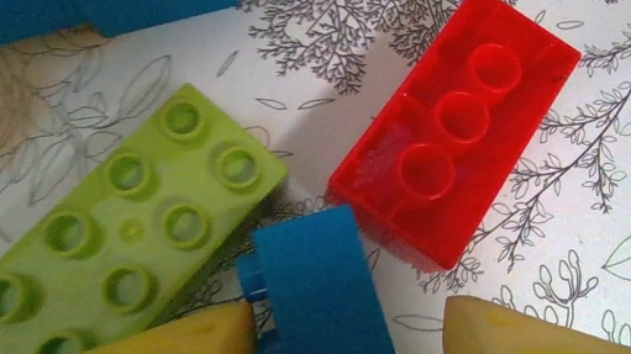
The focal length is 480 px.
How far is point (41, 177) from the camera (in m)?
0.118
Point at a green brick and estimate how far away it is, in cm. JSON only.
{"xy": [103, 270], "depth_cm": 9.5}
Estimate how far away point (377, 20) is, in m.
0.141
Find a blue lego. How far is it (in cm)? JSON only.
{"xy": [330, 349], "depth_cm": 8.4}
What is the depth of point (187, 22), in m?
0.134
